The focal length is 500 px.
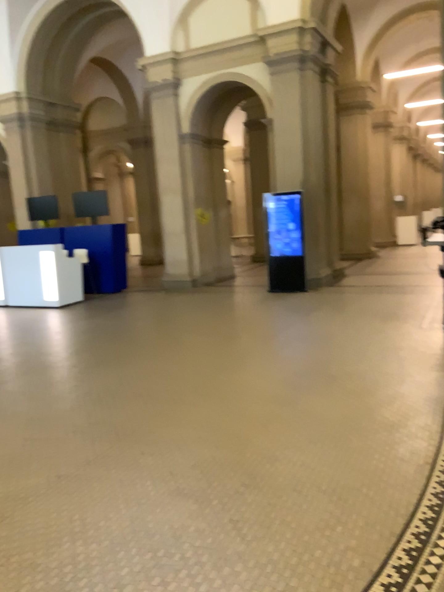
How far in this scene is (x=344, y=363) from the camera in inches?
179

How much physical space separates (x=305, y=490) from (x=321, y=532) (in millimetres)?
337

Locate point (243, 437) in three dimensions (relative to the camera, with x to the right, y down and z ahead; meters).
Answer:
(0.13, 0.93, 3.22)

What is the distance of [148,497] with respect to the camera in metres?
2.59

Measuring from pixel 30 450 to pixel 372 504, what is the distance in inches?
84.2

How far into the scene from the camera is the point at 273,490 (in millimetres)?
2574

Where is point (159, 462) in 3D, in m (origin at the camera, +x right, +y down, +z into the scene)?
(-0.38, 1.00, 2.95)

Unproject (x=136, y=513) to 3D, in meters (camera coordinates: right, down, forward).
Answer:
(-0.43, 1.09, 2.45)

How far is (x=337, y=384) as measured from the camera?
4055mm

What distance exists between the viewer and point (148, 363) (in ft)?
16.3

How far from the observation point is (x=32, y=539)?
7.60 ft

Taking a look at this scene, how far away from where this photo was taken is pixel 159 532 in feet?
7.54

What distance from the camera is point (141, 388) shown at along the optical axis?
14.0ft

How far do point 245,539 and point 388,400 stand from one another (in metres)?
1.85

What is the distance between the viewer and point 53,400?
4.12 m

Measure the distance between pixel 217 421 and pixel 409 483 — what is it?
4.53ft
